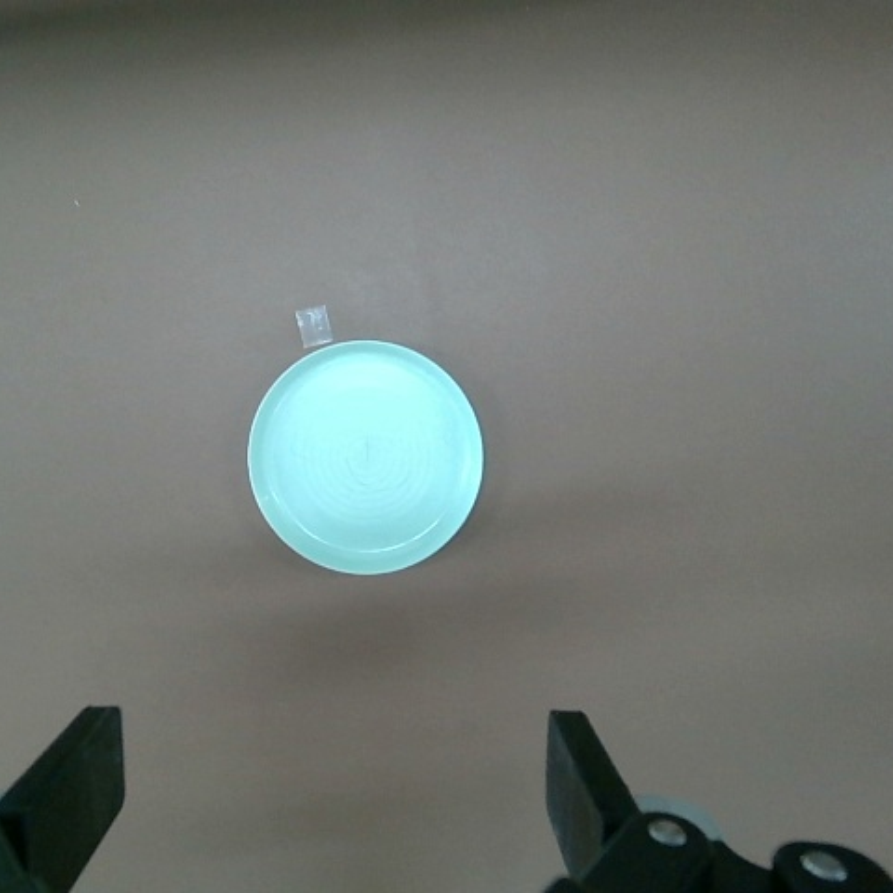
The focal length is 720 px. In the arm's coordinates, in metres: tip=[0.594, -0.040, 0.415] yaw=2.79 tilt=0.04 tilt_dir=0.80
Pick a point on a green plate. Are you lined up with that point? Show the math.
Green plate: pixel (367, 460)
Where the gripper would land: (378, 469)
Offset right in the image ~ -0.009 m
Offset up in the image ~ 0.007 m
Image right, in the arm's axes = (cos(yaw), sin(yaw)) = (cos(2.79), sin(2.79)) = (-0.939, 0.344)
Image up, in the arm's axes = (-sin(yaw), cos(yaw)) = (-0.344, -0.939)
Move = offset right * image right + offset up * image up = -0.009 * (-0.939, 0.344) + 0.007 * (-0.344, -0.939) = (0.006, -0.010) m
Target = tip + move = (0.594, -0.040) + (0.006, -0.010) = (0.600, -0.050) m
Length of the move = sqrt(0.006**2 + (-0.010)**2) = 0.012 m
Lined up (within 0.02 m)? 0.012 < 0.02, so yes
